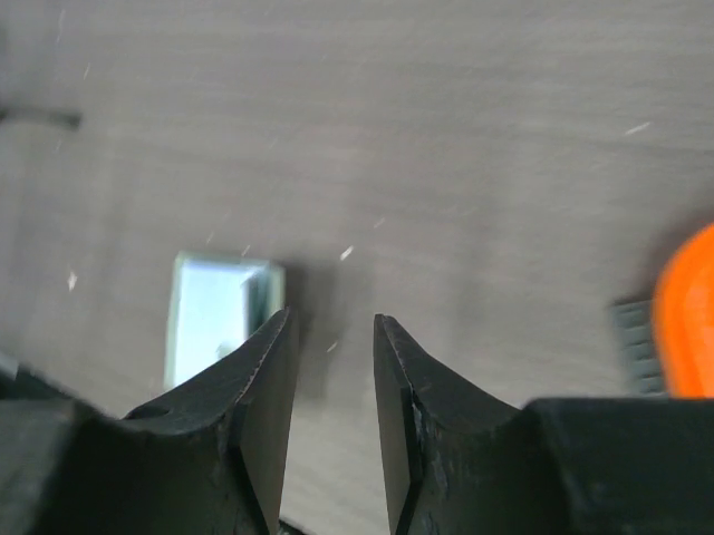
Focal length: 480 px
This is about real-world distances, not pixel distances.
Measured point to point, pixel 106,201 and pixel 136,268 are 2.7 inches apart.
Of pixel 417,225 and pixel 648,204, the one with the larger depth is pixel 417,225.
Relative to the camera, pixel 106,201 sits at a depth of 16.0 inches.
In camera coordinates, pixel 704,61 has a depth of 9.2 inches.
